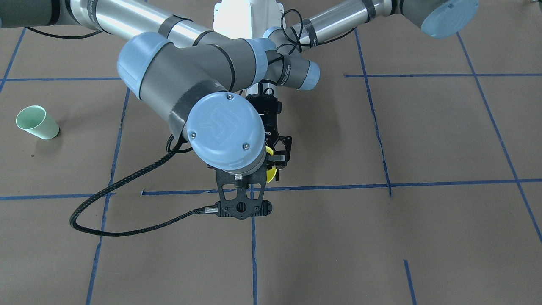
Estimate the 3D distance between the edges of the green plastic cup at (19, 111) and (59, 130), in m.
0.105
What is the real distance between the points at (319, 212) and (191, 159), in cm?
40.2
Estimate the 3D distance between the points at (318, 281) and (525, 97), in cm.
96.3
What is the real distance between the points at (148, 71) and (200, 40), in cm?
14.0
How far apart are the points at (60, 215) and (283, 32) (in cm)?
77.8
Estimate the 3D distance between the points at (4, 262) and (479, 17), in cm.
176.9
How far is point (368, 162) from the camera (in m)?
0.889
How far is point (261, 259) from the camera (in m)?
0.756
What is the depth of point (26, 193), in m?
0.806
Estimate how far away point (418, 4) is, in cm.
71.7
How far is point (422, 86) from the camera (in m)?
1.013
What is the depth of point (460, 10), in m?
0.674
